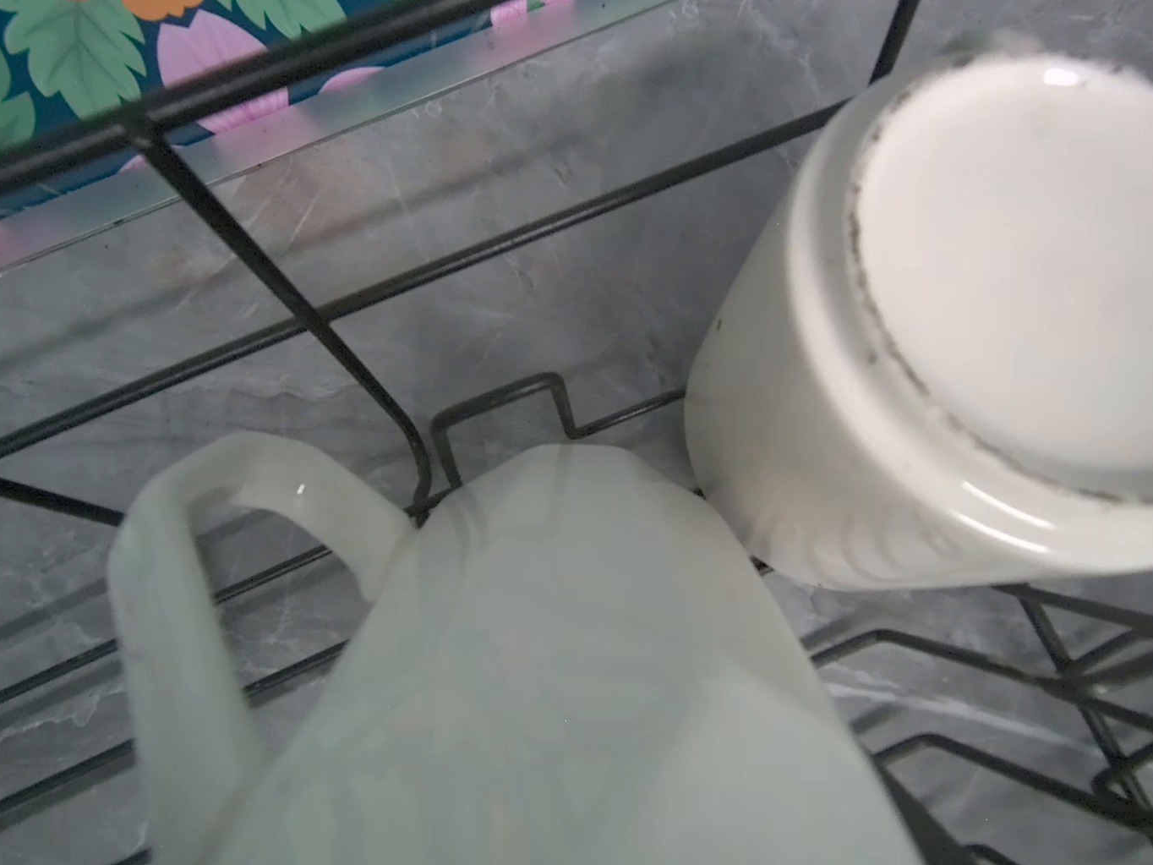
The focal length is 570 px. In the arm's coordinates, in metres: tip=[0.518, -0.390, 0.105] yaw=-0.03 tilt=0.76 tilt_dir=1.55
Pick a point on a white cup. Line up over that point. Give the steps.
White cup: pixel (1013, 371)
Where the gripper would land: (587, 696)
Gap right in the picture ≈ 0.050 m
Gap up in the picture ≈ 0.046 m
Picture right, in the arm's axes = (cos(yaw), sin(yaw)) = (cos(-0.03), sin(-0.03)) = (1.000, -0.030)
Picture up, in the arm's axes = (-sin(yaw), cos(yaw)) = (0.030, 1.000)
Move = gap right · picture right + gap up · picture up = 0.050 · (1.000, -0.030) + 0.046 · (0.030, 1.000) = (0.051, 0.044) m
New position = tip + move = (0.518, -0.390) + (0.051, 0.044) = (0.569, -0.346) m
Distance to move = √(0.051² + 0.044²) = 0.067 m
Lined up before the move (within 0.02 m)? 0.067 ≥ 0.02, so no
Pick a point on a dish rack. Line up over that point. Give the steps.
Dish rack: pixel (1076, 670)
Where the gripper would land: (587, 696)
Gap right in the picture ≈ 0.146 m
Gap up in the picture ≈ 0.006 m
Picture right, in the arm's axes = (cos(yaw), sin(yaw)) = (cos(-0.03), sin(-0.03)) = (1.000, -0.030)
Picture up, in the arm's axes = (-sin(yaw), cos(yaw)) = (0.030, 1.000)
Move = gap right · picture right + gap up · picture up = 0.146 · (1.000, -0.030) + 0.006 · (0.030, 1.000) = (0.146, 0.002) m
New position = tip + move = (0.518, -0.390) + (0.146, 0.002) = (0.664, -0.388) m
Distance to move = √(0.146² + 0.002²) = 0.146 m
Lined up before the move (within 0.02 m)? 0.146 ≥ 0.02, so no
